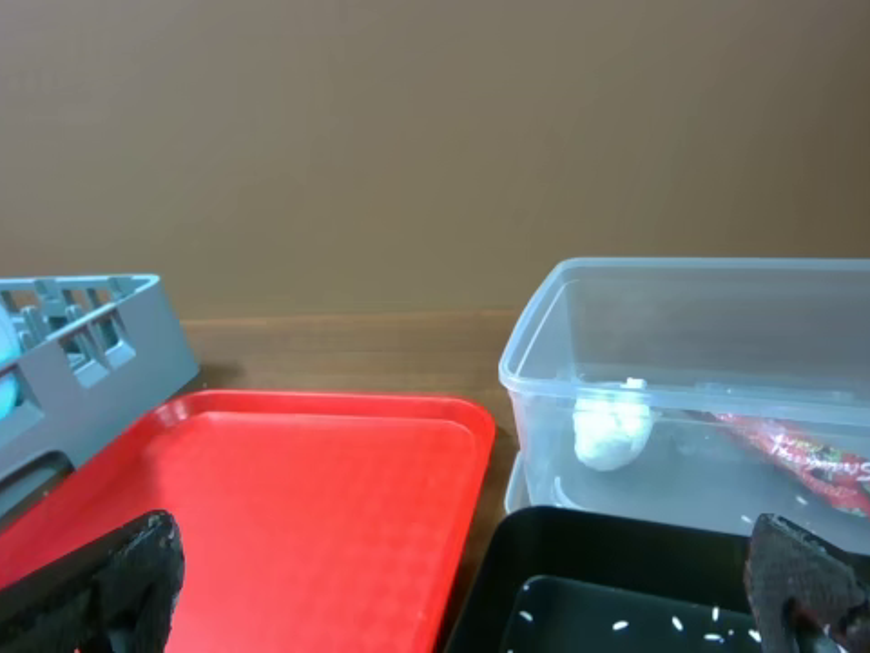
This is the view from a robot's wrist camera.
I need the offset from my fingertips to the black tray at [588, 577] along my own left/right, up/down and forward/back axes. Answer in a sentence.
The black tray is 6.3 cm to the right, 17.1 cm down and 14.8 cm forward.
